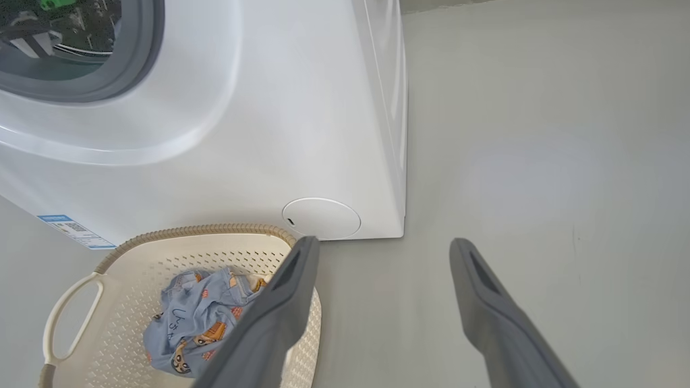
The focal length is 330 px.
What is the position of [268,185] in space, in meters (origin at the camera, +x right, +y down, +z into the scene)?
(-0.088, -0.009, 0.402)

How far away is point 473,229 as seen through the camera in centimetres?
46.3

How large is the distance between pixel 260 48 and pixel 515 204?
39.7cm

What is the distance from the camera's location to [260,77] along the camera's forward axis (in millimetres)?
279

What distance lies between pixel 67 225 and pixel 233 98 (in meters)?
0.439

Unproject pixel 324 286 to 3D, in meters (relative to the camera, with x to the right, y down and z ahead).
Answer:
(-0.027, 0.130, 0.473)

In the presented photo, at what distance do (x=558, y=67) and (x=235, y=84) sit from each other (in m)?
0.632

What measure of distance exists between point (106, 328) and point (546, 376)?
500 mm

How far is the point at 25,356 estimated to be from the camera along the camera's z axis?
54.0cm

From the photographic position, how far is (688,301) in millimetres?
337

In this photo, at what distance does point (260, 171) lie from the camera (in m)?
0.380

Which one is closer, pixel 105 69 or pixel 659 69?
pixel 105 69

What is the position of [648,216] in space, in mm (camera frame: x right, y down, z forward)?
(404, 30, 405)

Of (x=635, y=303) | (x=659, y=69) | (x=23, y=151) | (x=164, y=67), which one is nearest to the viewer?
(x=164, y=67)

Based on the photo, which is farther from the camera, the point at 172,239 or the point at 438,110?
the point at 438,110

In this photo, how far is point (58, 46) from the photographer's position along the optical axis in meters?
0.349

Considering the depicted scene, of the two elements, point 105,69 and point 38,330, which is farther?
point 38,330

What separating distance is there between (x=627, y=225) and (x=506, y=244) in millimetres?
159

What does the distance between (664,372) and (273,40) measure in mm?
489

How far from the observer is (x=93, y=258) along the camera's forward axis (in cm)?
63.1

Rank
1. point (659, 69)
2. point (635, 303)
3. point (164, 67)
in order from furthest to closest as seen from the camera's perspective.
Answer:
point (659, 69) → point (635, 303) → point (164, 67)

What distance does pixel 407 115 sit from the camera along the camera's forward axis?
0.619 metres

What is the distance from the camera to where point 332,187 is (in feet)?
1.278
